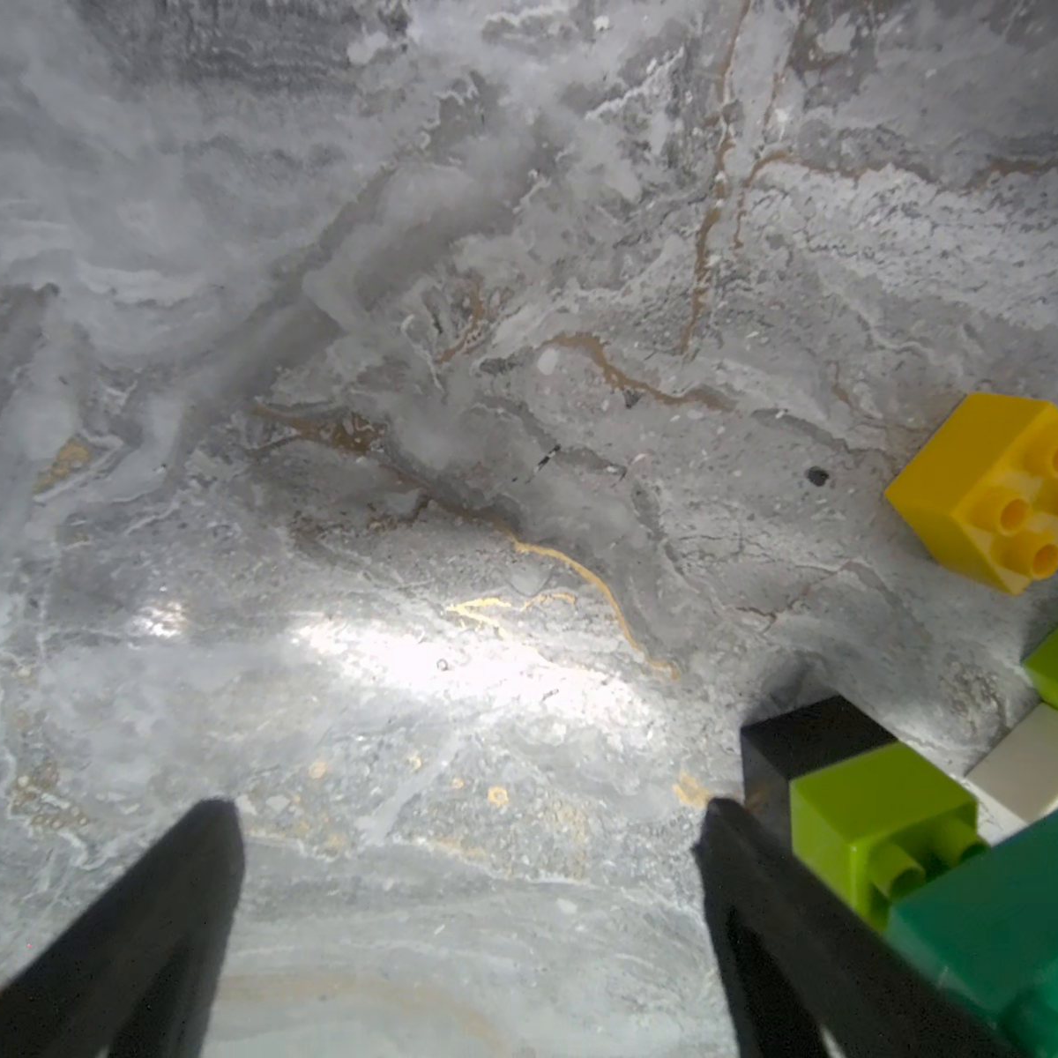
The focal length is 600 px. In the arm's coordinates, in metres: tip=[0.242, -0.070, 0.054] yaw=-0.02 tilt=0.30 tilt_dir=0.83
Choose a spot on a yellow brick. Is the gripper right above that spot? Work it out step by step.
Yellow brick: at (997, 494)
Where the gripper would land: (431, 685)
Error right in the image: about 0.125 m
Error up in the image: about 0.042 m
Image right, in the arm's axes = (cos(yaw), sin(yaw)) = (cos(-0.02), sin(-0.02)) = (1.000, -0.020)
Image up, in the arm's axes = (-sin(yaw), cos(yaw)) = (0.020, 1.000)
Move = error right * image right + error up * image up = 0.125 * (1.000, -0.020) + 0.042 * (0.020, 1.000) = (0.126, 0.040) m
Goal = tip + move = (0.242, -0.070) + (0.126, 0.040) = (0.368, -0.030) m
Distance to move = sqrt(0.126^2 + 0.040^2) = 0.132 m
Lined up (within 0.02 m)? 0.132 >= 0.02, so no
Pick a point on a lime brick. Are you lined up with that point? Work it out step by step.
Lime brick: at (880, 817)
Where the gripper would land: (431, 685)
Error right in the image: about 0.089 m
Error up in the image: about -0.018 m
Image right, in the arm's axes = (cos(yaw), sin(yaw)) = (cos(-0.02), sin(-0.02)) = (1.000, -0.020)
Image up, in the arm's axes = (-sin(yaw), cos(yaw)) = (0.020, 1.000)
Move = error right * image right + error up * image up = 0.089 * (1.000, -0.020) + (-0.018) * (0.020, 1.000) = (0.089, -0.020) m
Goal = tip + move = (0.242, -0.070) + (0.089, -0.020) = (0.331, -0.090) m
Distance to move = sqrt(0.089^2 + (-0.020)^2) = 0.091 m
Lined up (within 0.02 m)? 0.091 >= 0.02, so no
